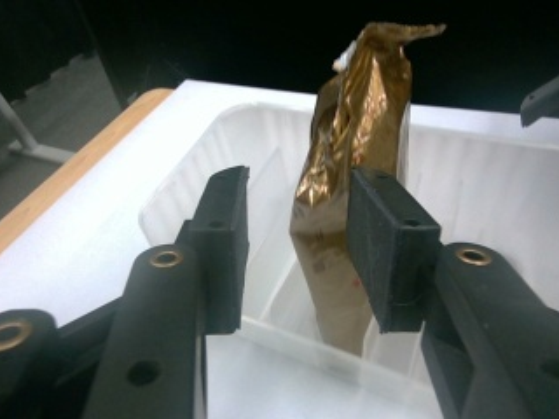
1. The surface at (252, 299) is how far from the camera in centimetres? No need to be exact.
Around 28 centimeters.
2. What's the range from the camera to the surface at (261, 276) in centimetres? No need to be exact.
Around 29 centimeters.
3. Depth check: is the surface at (549, 163) in front of the surface at (130, 189) from the camera's point of view? (Y/N)
Y.
4. Is the surface at (427, 149) nearer to the camera than the surface at (25, 112), or the other way round?
The surface at (427, 149).
5. Looking at this photo, what's the depth of the surface at (241, 88) in centimetres? No need to be exact.
Around 50 centimeters.
